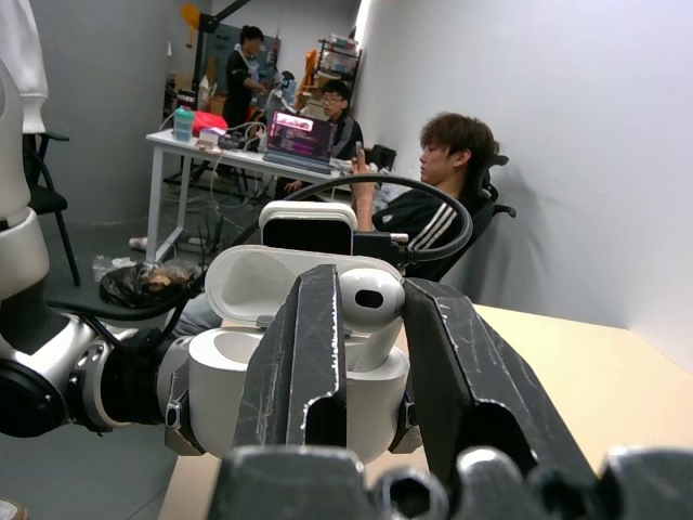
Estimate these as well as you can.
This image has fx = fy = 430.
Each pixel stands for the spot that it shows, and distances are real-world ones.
The straight-line distance between pixel [504, 480] and pixel [466, 129] is 133.1 cm.
Seen from the camera, pixel [466, 129] lies further off than pixel [276, 366] by about 119.9 cm.
The segment joining pixel [24, 302] and pixel [276, 366] has a length of 26.2 cm.
